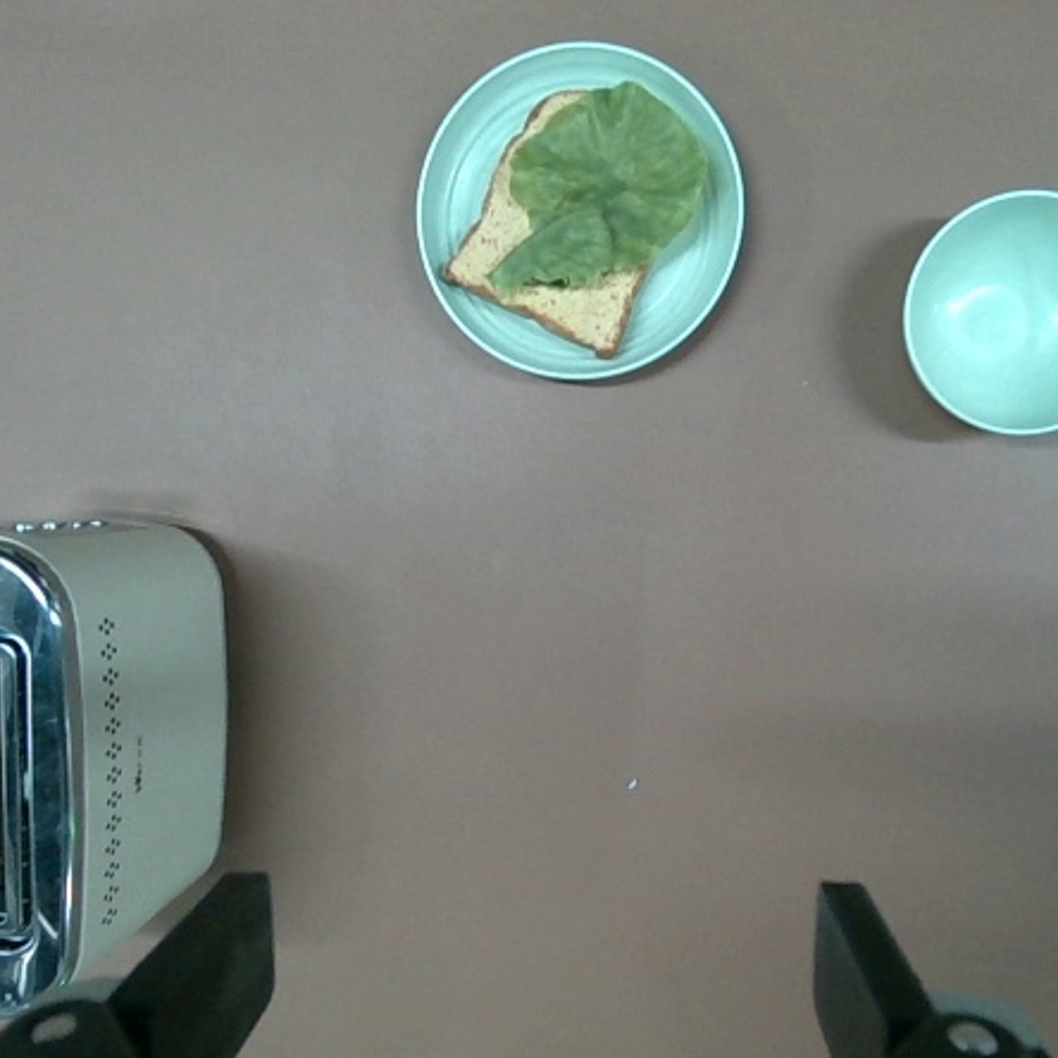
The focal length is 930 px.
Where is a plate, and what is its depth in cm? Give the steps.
Location: (694, 268)
Edges: (418, 212), (742, 212)
Size in the image = 742 - 418 = 324 px
Real size ~ 19.8 cm
Distance = focal length * real size / size in the image = 930 * 19.8 / 324 = 56.8 cm
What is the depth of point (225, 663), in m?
0.609
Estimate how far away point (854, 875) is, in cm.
60.9
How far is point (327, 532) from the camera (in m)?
0.611
